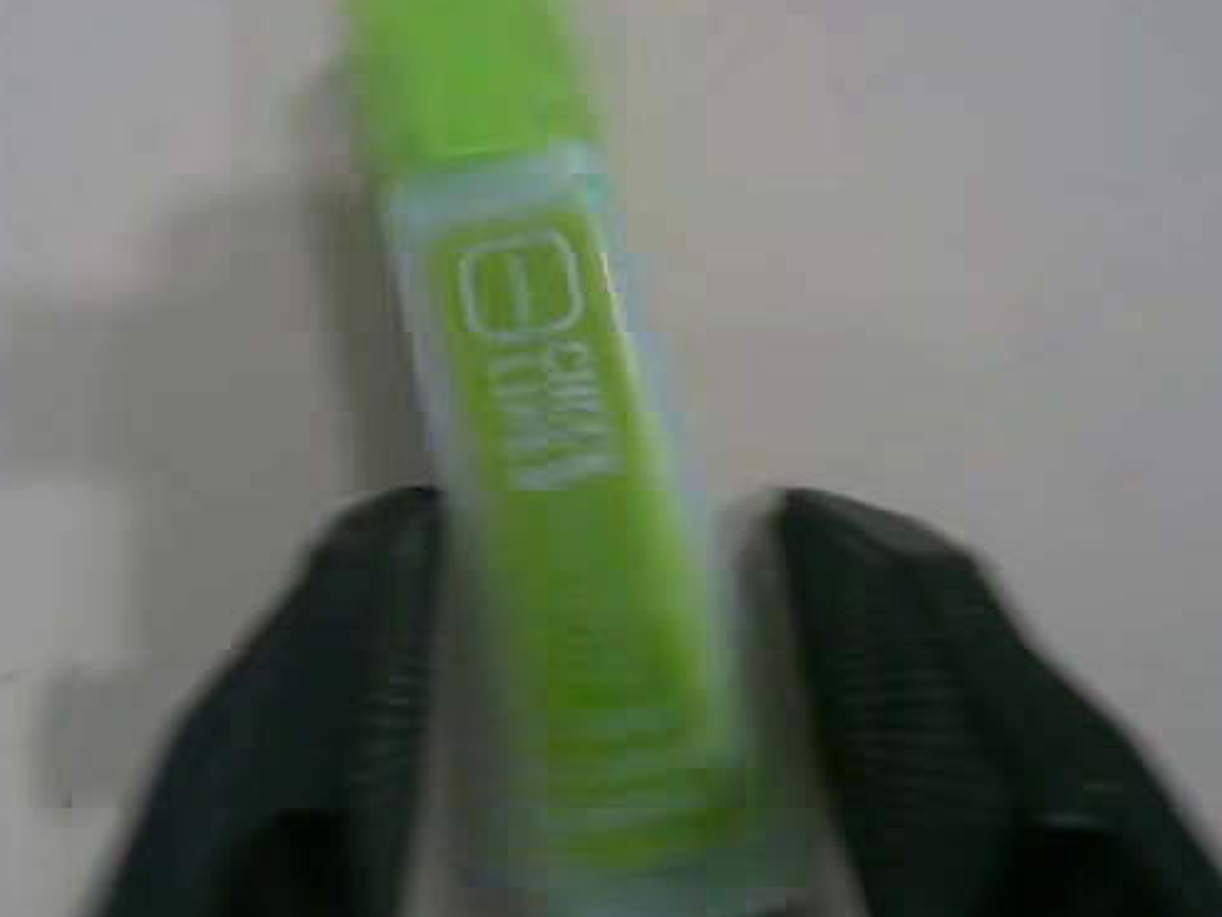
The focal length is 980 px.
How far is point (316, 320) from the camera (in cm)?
11.7
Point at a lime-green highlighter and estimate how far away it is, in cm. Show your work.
Position in the image: (638, 811)
Edge pixels: (435, 450), (662, 405)
Apparent size = √((662 − 435)² + (450 − 405)²) = 231 px
True size ≈ 2.2 cm
Depth = focal length × true size ÷ apparent size = 980 × 2.2 ÷ 231 = 9.3 cm
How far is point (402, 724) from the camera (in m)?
0.079
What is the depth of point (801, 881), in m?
0.091
